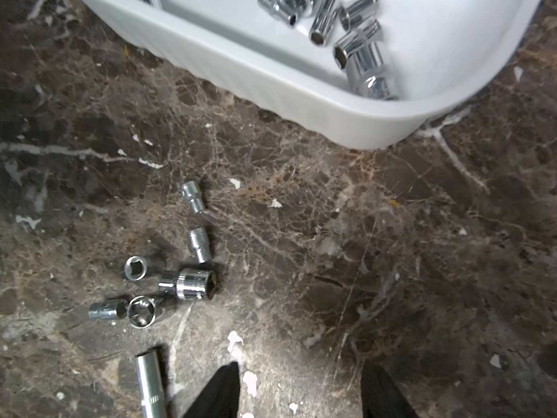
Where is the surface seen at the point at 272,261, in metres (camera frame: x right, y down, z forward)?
(-0.003, 0.030, 0.158)

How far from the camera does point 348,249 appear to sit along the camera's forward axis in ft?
0.499

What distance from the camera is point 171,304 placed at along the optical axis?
0.160 meters

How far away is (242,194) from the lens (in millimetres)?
168

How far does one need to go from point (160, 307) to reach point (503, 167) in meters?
0.211

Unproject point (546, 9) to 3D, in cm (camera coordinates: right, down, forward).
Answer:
(16.3, -11.3, 15.4)

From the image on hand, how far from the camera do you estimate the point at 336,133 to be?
0.450 ft

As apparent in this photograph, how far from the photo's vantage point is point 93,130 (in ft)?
0.626

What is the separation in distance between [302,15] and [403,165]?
0.357ft

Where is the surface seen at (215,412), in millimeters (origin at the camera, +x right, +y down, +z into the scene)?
(-16, 51, 69)

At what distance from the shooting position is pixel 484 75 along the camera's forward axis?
0.290 ft

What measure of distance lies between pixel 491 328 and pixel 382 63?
147 mm

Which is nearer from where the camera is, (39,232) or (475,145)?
(475,145)

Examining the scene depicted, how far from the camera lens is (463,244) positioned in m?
0.142

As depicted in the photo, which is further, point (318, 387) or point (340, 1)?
point (340, 1)

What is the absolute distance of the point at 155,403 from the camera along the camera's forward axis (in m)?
0.147

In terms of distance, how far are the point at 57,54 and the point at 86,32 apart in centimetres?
2.5

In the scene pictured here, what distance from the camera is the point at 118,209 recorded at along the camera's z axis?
0.587 feet

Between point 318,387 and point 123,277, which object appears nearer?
point 318,387

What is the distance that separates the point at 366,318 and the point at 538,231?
0.351 ft

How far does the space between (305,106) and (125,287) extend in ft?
0.489
